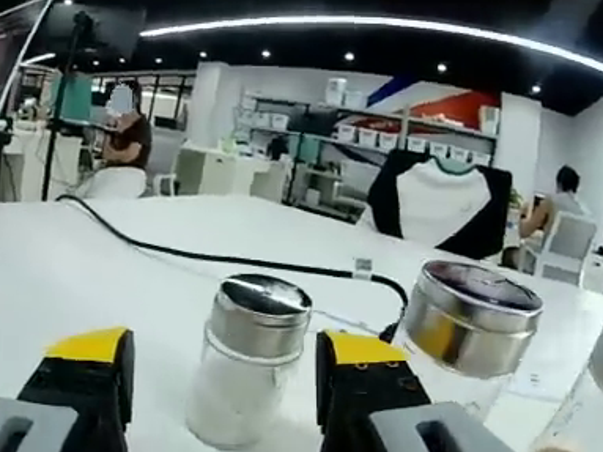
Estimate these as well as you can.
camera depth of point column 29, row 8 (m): 0.332
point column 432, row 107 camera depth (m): 4.565
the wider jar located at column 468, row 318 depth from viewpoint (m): 0.094
